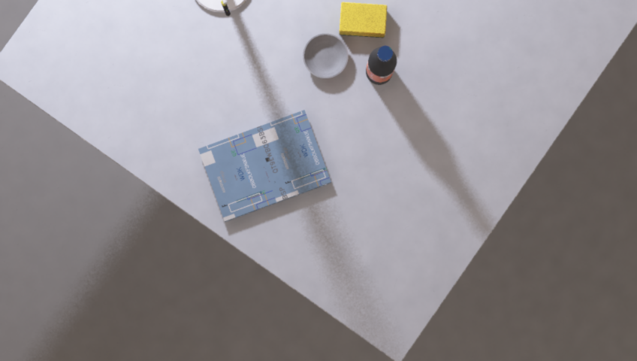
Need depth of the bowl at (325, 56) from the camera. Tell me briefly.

Maybe 7.8 ft.

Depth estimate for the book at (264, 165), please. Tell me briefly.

Its depth is about 7.7 ft.

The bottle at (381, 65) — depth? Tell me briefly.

The camera is 7.2 ft from the bottle at (381, 65).

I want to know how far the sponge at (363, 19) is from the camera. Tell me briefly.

About 7.7 ft.

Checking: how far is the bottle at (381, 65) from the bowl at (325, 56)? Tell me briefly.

approx 0.7 ft

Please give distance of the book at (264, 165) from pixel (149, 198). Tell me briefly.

Best guess: 2.7 ft.

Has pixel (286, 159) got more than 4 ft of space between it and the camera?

yes

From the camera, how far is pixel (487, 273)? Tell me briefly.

Roughly 10.1 ft from the viewpoint.

